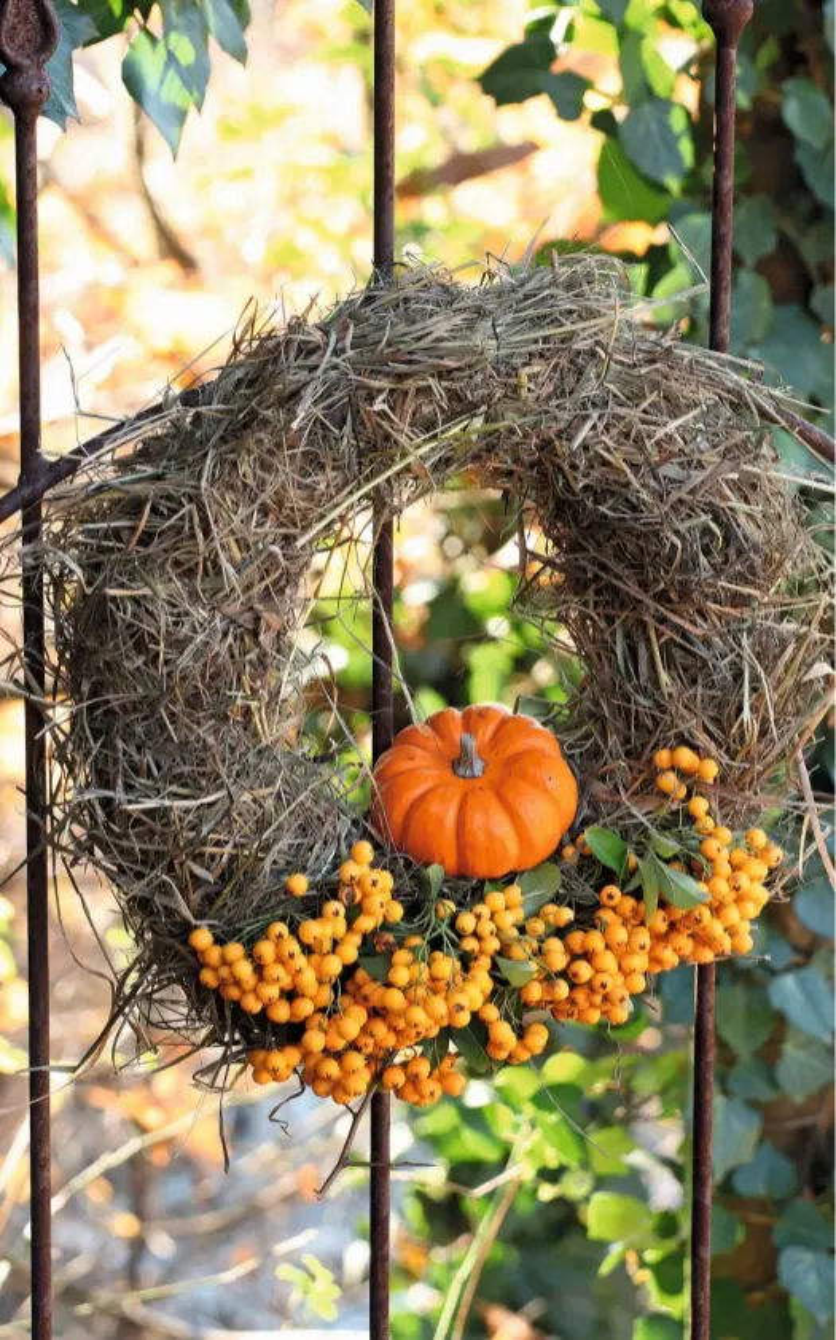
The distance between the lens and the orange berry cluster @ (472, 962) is 850mm.
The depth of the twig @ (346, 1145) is 834mm.
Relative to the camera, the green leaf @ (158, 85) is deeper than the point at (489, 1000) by 162mm.
